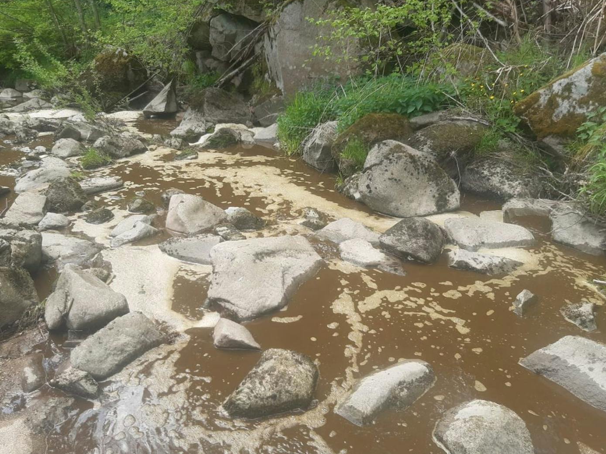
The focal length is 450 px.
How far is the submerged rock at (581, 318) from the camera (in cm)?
316.0
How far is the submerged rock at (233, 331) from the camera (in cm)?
291.6
